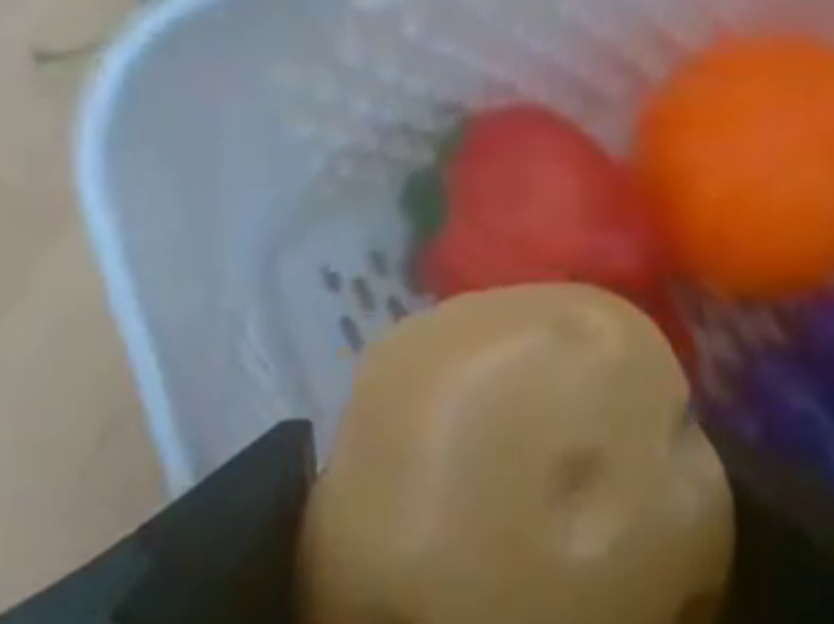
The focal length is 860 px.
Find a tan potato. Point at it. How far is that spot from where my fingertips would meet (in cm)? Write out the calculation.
Where the fingertips would meet: at (474, 466), depth ≈ 10.9 cm
Tan potato: at (515, 545), depth ≈ 7.8 cm
Ahead = object depth − fingertip depth = 7.8 − 10.9 = -3.1 cm
Right of the fingertips ≈ 0.1 cm
Down from the fingertips ≈ 0.2 cm
Total distance = √(ahead² + right² + down²) = √((-3.1)² + 0.1² + 0.2²) = 3.1 cm
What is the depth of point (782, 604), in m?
0.08
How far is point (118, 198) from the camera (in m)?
0.12
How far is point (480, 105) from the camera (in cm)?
16.2
